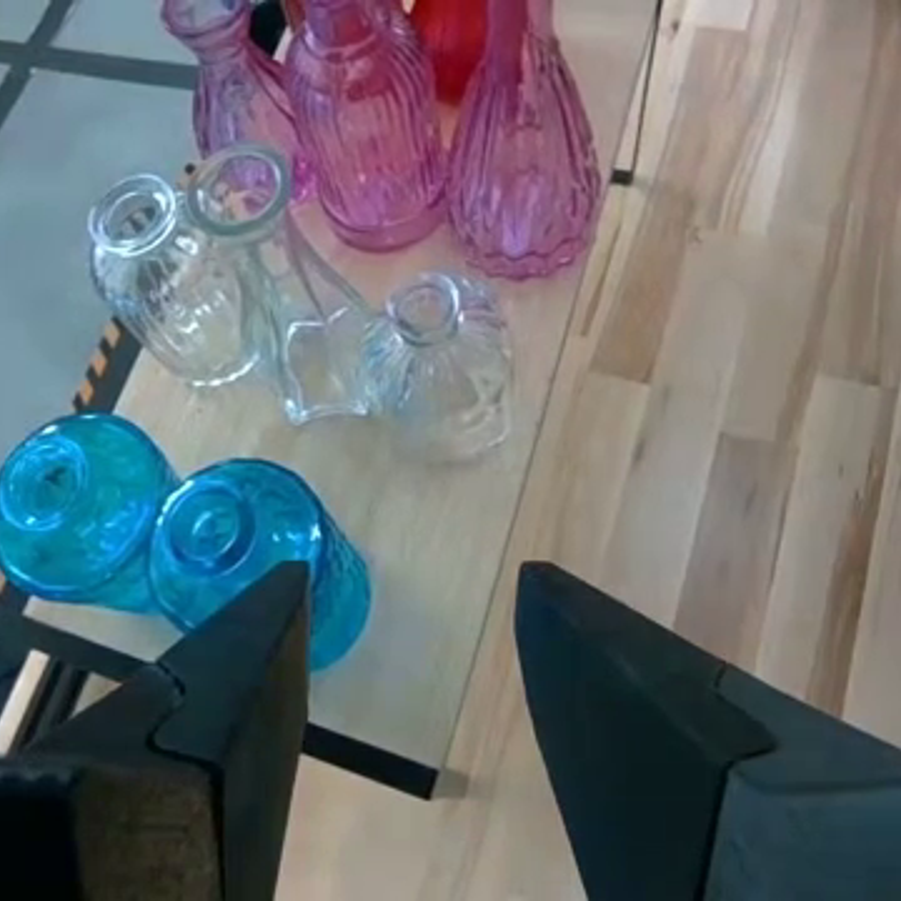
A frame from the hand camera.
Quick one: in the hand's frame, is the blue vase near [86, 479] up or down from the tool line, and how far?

Move 1.8 inches down.

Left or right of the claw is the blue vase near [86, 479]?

I'm going with left.

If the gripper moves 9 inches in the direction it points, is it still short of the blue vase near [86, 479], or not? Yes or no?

no

